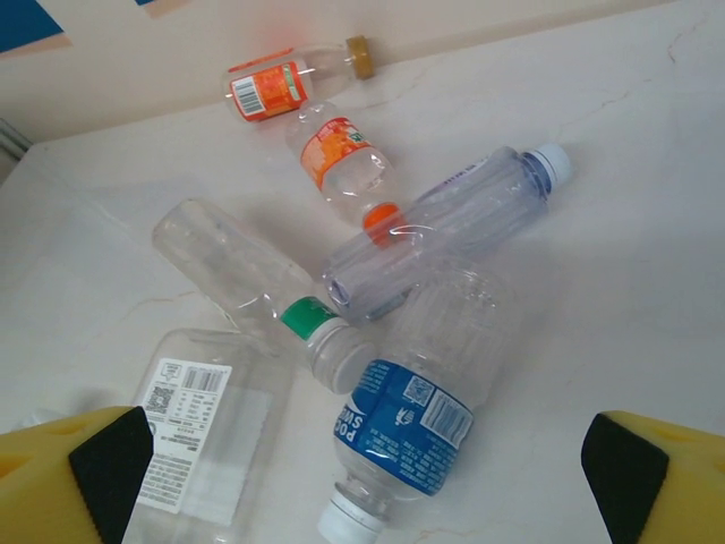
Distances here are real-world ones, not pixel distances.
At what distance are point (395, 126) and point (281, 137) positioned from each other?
132 millimetres

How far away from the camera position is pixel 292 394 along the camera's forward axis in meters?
0.309

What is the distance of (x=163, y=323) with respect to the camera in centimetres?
39.0

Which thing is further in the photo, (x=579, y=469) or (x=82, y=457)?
(x=579, y=469)

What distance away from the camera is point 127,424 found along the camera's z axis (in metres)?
0.087

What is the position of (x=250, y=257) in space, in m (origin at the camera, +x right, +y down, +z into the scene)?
(-0.079, -0.010, 0.320)

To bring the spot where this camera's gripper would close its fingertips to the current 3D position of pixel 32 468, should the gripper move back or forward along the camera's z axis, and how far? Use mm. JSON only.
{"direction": "back", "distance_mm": 29}

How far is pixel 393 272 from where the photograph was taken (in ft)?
0.987

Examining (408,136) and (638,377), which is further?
(408,136)

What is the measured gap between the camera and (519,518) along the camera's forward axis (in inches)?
8.88

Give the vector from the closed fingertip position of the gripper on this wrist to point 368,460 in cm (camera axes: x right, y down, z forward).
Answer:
(0.3, 5.5, 11.4)

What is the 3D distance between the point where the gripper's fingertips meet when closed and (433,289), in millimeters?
164

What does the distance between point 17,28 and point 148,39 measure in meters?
0.175

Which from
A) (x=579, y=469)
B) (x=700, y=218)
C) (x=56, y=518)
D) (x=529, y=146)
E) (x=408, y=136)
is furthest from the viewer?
(x=408, y=136)

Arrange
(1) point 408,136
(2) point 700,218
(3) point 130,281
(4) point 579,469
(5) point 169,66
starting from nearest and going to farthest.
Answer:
(4) point 579,469 → (2) point 700,218 → (1) point 408,136 → (3) point 130,281 → (5) point 169,66

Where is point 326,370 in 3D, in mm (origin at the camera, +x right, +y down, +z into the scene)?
(-20, 59, 267)

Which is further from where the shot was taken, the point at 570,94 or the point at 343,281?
the point at 570,94

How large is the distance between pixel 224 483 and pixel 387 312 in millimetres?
150

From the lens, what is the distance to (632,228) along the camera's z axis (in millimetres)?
288

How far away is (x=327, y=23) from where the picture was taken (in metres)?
0.466

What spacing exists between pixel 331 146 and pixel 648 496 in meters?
0.322

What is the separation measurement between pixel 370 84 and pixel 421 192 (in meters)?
0.176

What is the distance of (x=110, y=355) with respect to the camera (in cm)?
39.2

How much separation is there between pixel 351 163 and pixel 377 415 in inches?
8.01

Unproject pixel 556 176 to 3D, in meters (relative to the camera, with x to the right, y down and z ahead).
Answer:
(0.128, -0.062, 0.289)

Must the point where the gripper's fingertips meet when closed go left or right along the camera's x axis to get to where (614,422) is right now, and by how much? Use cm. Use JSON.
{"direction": "right", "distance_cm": 4.7}

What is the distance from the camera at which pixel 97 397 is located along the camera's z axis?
0.370 m
